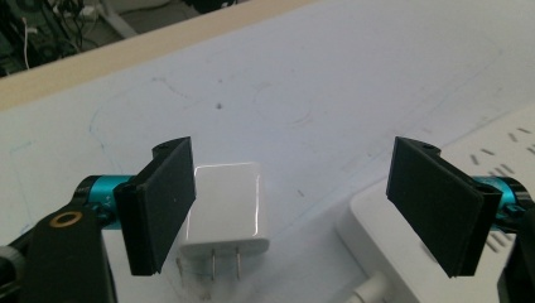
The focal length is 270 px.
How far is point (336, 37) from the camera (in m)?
0.306
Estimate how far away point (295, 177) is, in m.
0.193
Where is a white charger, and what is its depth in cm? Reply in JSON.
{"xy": [223, 230], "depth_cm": 14.0}
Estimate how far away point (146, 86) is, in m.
0.243
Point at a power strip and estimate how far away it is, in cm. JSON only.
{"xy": [495, 152], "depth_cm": 17.8}
